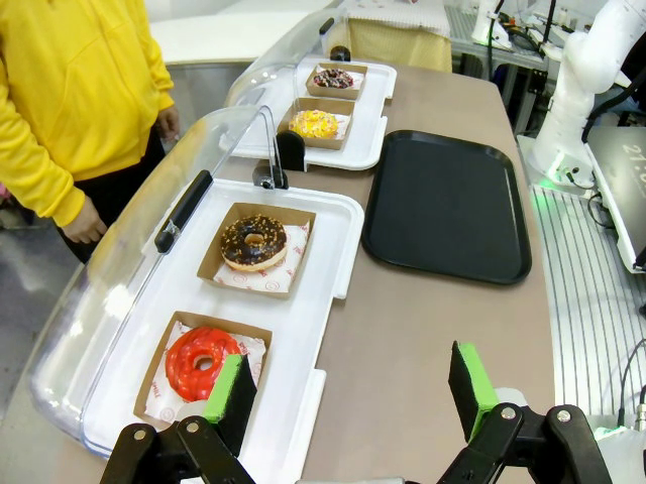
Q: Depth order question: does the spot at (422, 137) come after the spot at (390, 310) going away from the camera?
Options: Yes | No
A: Yes
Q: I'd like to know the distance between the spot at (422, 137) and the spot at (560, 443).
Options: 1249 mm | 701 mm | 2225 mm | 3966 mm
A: 701 mm
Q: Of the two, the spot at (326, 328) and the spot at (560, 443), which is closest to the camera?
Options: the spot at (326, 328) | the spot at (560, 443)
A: the spot at (560, 443)
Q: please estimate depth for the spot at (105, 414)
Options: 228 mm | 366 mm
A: 366 mm
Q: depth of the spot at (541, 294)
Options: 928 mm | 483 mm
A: 483 mm
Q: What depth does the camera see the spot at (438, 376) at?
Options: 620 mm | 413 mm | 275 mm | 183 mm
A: 413 mm
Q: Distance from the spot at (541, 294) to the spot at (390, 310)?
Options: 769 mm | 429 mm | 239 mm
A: 239 mm
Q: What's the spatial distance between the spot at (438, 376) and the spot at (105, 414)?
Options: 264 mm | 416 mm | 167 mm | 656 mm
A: 416 mm
